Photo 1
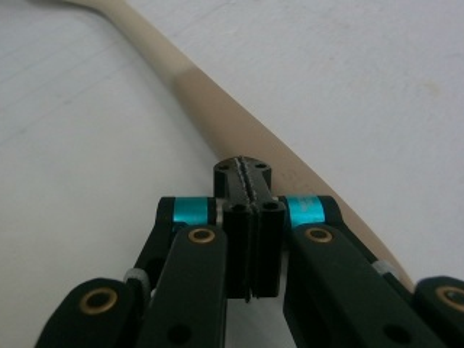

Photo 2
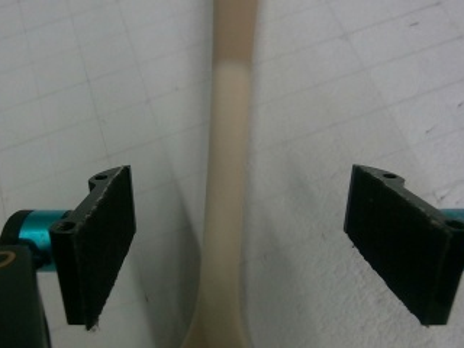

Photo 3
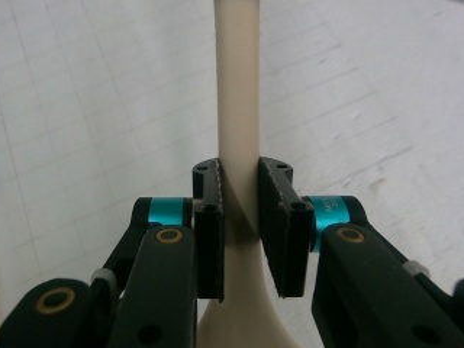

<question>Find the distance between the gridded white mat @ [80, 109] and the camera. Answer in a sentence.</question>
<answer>The distance from the camera to the gridded white mat @ [80, 109] comes out to 187 mm.</answer>
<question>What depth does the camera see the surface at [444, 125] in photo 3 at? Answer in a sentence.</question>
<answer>The depth of the surface at [444, 125] in photo 3 is 191 mm.</answer>
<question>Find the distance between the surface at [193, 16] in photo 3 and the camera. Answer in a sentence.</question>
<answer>The scene depth at the surface at [193, 16] in photo 3 is 211 mm.</answer>
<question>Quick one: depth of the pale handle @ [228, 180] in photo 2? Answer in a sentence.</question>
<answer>The camera is separated from the pale handle @ [228, 180] in photo 2 by 128 mm.</answer>
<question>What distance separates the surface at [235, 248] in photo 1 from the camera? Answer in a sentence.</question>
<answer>The distance from the camera to the surface at [235, 248] in photo 1 comes out to 77 mm.</answer>
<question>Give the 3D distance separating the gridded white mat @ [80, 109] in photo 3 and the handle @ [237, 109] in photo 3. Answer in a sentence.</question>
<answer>The vector from the gridded white mat @ [80, 109] in photo 3 to the handle @ [237, 109] in photo 3 has a length of 132 mm.</answer>
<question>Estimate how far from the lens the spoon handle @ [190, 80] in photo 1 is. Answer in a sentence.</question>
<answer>The spoon handle @ [190, 80] in photo 1 appears at a camera distance of 152 mm.</answer>
